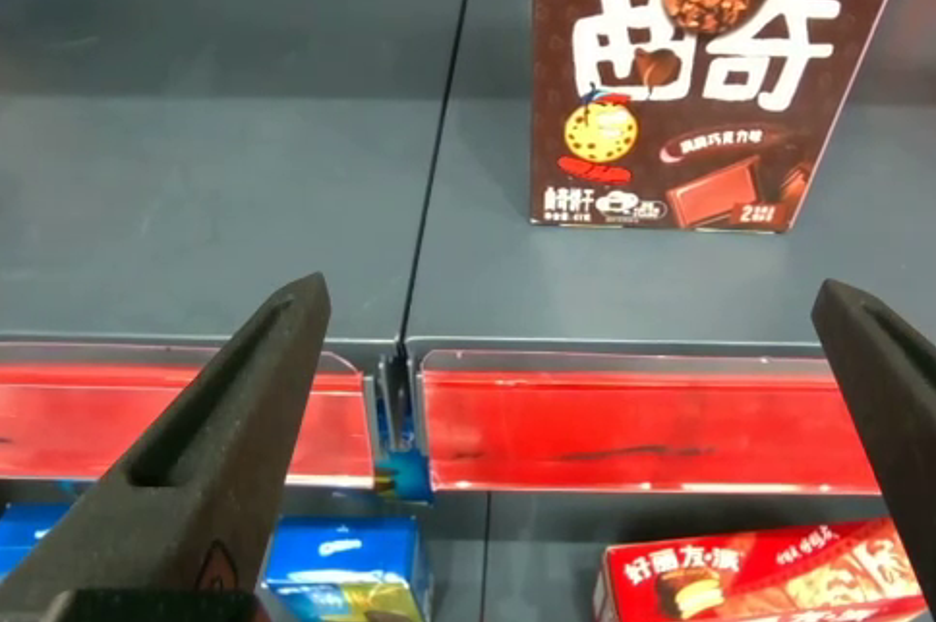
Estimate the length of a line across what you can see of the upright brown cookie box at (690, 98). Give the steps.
Real size ≈ 10.8 cm
Endpoints: (533, 97), (845, 100)
Size in the image = √((845 - 533)² + (100 - 97)²) = 312 px
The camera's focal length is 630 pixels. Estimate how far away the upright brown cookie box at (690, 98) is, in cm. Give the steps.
Distance from the camera = focal length · real size / size in the image = 630 · 10.8 / 312 = 21.8 cm
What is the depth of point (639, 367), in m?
0.215
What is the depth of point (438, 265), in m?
0.235
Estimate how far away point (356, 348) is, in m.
0.212
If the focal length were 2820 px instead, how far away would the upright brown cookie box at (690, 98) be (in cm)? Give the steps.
Distance from the camera = focal length · real size / size in the image = 2820 · 10.8 / 312 = 97.6 cm
